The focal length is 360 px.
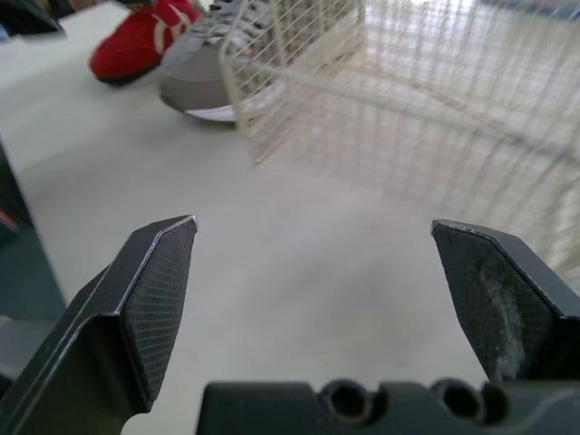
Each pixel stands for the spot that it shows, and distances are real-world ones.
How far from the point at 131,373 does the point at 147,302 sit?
0.013 m

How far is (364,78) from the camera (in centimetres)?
39.1

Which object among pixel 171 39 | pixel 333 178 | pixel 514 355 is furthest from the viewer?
pixel 171 39

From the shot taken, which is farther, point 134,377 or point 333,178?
point 333,178

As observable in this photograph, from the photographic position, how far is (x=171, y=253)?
0.270 feet

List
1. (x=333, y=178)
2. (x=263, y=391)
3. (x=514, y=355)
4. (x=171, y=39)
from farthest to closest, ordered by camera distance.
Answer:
(x=171, y=39)
(x=333, y=178)
(x=514, y=355)
(x=263, y=391)

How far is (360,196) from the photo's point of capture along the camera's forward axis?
0.294 m

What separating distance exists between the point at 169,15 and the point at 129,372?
0.492 meters

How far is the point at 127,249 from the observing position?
0.236ft

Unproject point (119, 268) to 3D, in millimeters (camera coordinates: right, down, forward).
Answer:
(-33, 10, 67)

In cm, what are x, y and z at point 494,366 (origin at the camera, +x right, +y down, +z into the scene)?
(4.2, 3.1, 7.3)

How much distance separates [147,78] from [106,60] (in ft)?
0.174

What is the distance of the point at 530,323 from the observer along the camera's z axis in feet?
0.207

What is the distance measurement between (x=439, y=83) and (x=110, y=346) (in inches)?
15.26

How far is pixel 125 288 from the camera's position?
62mm

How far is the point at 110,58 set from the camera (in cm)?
42.6

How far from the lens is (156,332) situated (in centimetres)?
7.1

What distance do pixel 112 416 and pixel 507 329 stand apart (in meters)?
0.077

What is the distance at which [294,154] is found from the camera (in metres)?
0.334

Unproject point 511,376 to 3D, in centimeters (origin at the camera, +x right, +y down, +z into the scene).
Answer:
(4.3, 3.1, 6.8)

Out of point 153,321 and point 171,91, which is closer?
point 153,321

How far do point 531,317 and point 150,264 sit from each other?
0.072 metres
